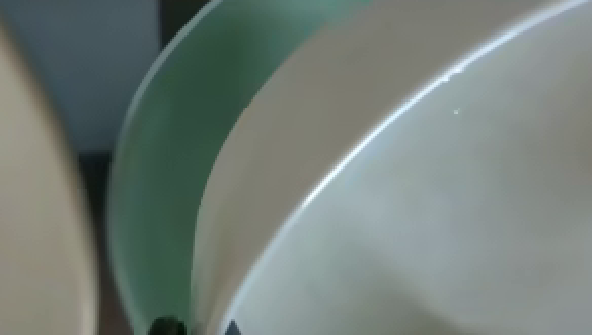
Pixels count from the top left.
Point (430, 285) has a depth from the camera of 15.3 centimeters.
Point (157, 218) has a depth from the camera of 18.5 centimeters.
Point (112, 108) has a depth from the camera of 18.6 centimeters.
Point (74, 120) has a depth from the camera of 18.3 centimeters.
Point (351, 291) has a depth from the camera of 14.6 centimeters.
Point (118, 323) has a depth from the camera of 20.7 centimeters.
